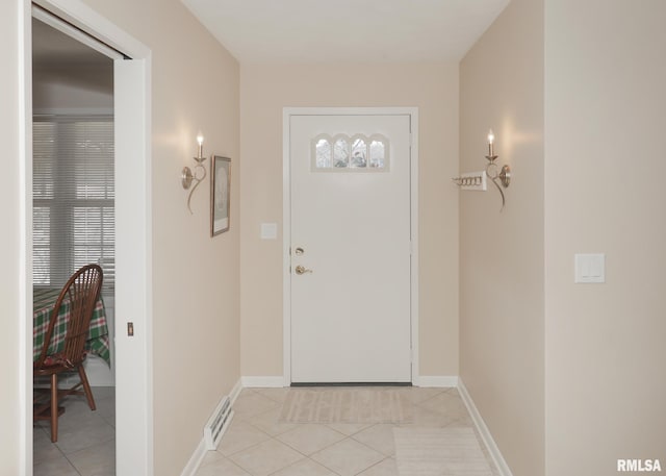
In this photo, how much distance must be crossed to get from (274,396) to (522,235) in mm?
2363

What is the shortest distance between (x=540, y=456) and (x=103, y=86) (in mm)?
3916

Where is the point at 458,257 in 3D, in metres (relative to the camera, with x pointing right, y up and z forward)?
(0.95, -0.15, 4.33)

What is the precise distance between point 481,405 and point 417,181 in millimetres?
1675

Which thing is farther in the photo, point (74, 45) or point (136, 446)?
point (74, 45)

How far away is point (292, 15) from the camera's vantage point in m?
3.12

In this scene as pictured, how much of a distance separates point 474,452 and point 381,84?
2644 mm

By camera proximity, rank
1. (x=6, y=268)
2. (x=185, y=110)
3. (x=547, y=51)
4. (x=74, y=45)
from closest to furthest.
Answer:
1. (x=6, y=268)
2. (x=547, y=51)
3. (x=185, y=110)
4. (x=74, y=45)

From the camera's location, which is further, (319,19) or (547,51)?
(319,19)

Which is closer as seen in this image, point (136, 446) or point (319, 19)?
point (136, 446)

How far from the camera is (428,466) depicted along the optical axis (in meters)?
3.10

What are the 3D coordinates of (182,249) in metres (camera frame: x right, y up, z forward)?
(-0.76, -0.06, 2.90)

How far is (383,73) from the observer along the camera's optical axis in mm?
4312

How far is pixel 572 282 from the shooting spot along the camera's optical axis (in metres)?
2.37

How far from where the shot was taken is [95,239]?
452 cm

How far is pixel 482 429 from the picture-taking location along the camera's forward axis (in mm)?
3494

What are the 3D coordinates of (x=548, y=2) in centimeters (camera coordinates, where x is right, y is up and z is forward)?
(88, 96, 234)

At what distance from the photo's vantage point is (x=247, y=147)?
4.37 meters

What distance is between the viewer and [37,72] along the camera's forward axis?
4293mm

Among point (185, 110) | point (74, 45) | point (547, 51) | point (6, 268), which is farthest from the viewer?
point (74, 45)

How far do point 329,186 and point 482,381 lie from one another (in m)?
1.79

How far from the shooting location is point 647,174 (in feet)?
7.72

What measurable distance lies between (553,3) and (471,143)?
1.56 meters
